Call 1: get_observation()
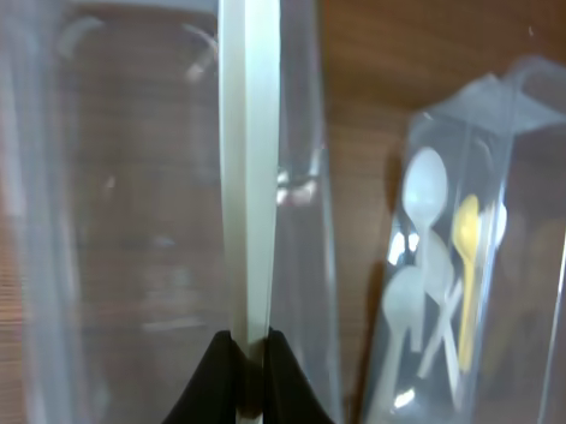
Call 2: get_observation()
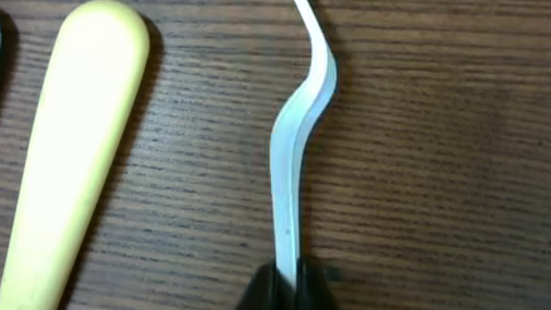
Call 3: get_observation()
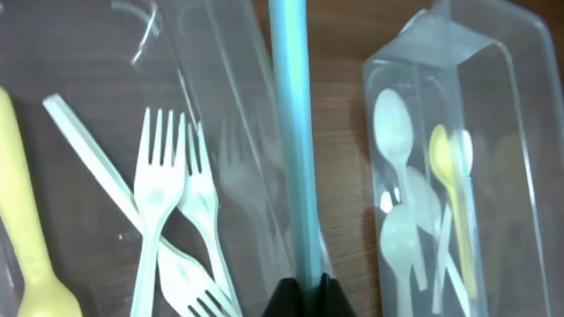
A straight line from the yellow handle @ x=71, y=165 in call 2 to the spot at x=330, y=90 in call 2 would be 6 centimeters long.
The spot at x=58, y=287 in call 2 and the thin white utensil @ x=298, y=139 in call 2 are 7 centimeters apart.
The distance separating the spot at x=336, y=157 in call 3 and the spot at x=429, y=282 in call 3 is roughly 13 centimeters.
